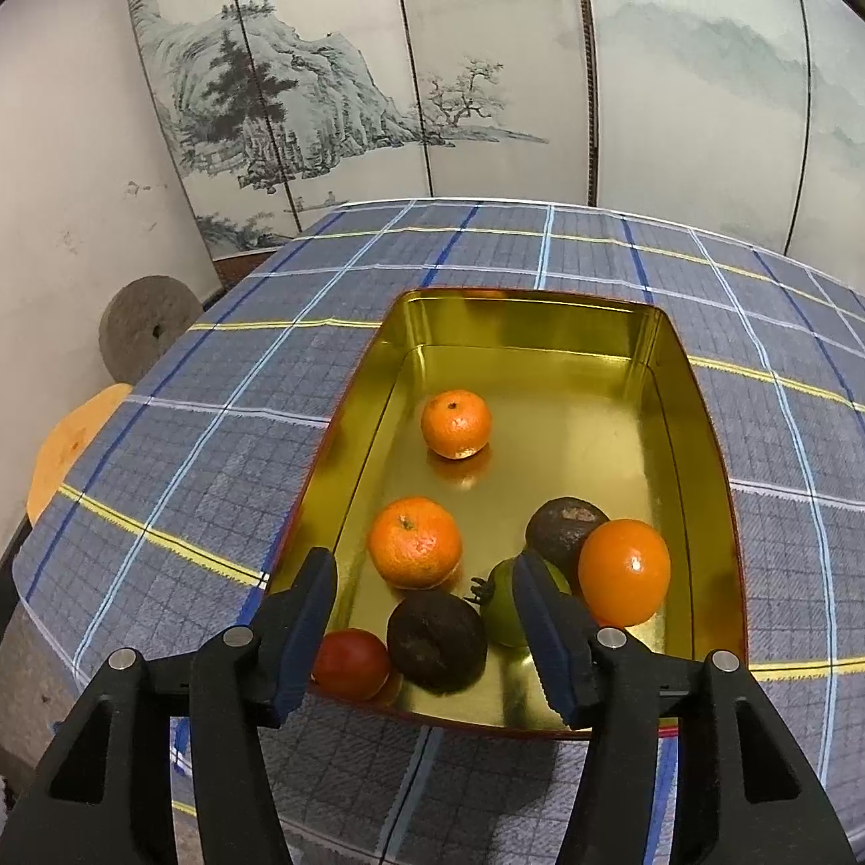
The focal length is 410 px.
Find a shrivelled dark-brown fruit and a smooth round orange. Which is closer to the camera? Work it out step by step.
Shrivelled dark-brown fruit: at (437, 641), depth ≈ 13.8 cm
Smooth round orange: at (414, 541), depth ≈ 16.2 cm
Compare the depths: 13.8 < 16.2
Closer to the camera: shrivelled dark-brown fruit
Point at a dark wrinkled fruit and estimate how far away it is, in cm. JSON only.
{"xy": [559, 529], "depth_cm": 16.0}
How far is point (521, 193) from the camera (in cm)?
83.1
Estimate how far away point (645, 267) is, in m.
0.35
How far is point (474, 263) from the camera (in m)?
0.38
